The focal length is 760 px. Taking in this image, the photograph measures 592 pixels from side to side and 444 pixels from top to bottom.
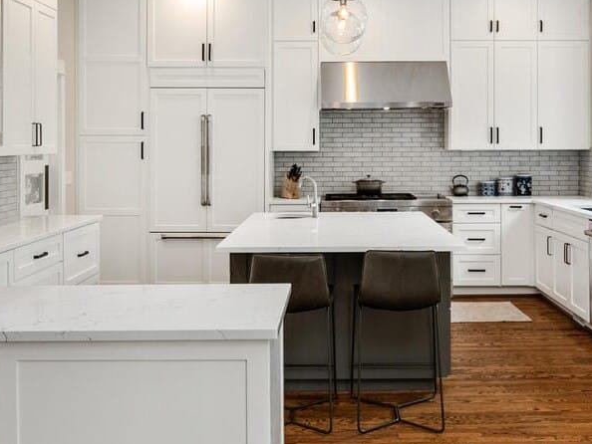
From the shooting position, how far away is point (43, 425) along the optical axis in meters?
2.18

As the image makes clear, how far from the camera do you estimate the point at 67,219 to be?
203 inches

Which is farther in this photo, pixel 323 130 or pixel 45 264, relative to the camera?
pixel 323 130

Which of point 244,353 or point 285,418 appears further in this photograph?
point 285,418

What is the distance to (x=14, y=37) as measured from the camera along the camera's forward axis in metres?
4.51

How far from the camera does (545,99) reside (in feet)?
21.8

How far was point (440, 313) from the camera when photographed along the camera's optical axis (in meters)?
4.24

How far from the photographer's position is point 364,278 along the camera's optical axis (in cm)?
375

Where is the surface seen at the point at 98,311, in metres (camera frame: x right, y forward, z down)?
(-0.56, 2.29, 0.25)

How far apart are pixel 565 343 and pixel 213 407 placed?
374 cm

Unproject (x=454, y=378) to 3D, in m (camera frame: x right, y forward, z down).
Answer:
(0.94, 4.53, 0.91)

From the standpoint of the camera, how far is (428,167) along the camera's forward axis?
7112 mm

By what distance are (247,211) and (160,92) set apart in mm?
1242

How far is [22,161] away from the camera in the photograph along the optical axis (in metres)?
5.36

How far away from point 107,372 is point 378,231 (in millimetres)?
2362

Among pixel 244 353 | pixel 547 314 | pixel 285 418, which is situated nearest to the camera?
pixel 244 353

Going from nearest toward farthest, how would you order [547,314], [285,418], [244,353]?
[244,353], [285,418], [547,314]

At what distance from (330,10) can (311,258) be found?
1.48 meters

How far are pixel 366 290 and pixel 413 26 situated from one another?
3581 millimetres

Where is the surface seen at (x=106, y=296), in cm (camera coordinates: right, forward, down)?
(-59, 249, 23)

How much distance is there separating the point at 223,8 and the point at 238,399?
4863 millimetres

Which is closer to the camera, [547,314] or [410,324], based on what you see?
[410,324]

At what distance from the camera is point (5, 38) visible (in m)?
4.40
